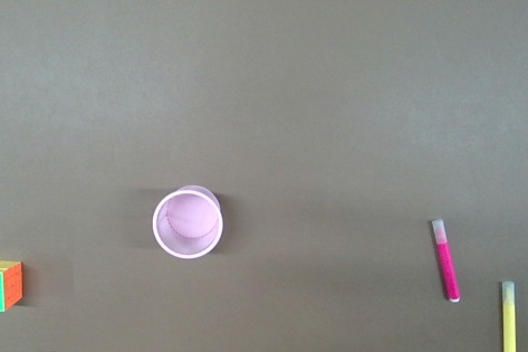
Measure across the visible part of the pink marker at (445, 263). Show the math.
Physical size ≈ 13.3 cm
Edges: (435, 219), (455, 302)
Size in the image = √((455 - 435)² + (302 - 219)²) = 85 px
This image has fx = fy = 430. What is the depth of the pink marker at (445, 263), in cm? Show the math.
Depth = focal length · physical size / size in the image = 430 · 13.3 / 85 = 67.3 cm
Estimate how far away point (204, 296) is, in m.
0.678
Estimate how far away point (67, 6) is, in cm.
61.0
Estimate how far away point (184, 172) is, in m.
0.646
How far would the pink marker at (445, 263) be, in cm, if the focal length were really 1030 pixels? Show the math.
Depth = focal length · physical size / size in the image = 1030 · 13.3 / 85 = 161.2 cm
